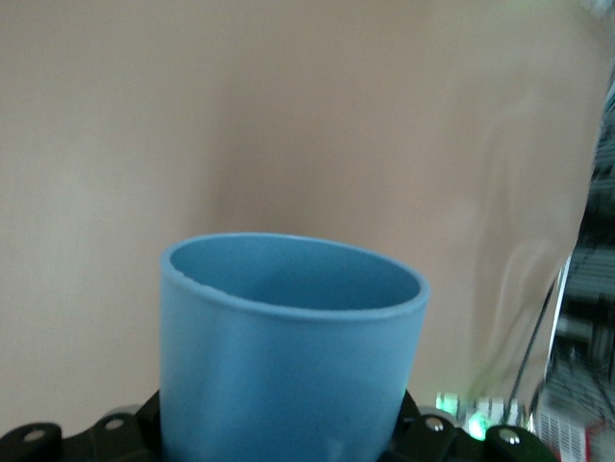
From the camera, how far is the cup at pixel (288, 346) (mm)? 74 mm
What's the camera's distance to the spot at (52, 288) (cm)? 39.9 cm
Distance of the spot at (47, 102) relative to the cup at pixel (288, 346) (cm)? 45.4 cm
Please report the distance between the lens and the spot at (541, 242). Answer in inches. 27.1 in
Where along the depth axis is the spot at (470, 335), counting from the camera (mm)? 628 mm
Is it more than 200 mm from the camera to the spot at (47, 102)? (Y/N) Y
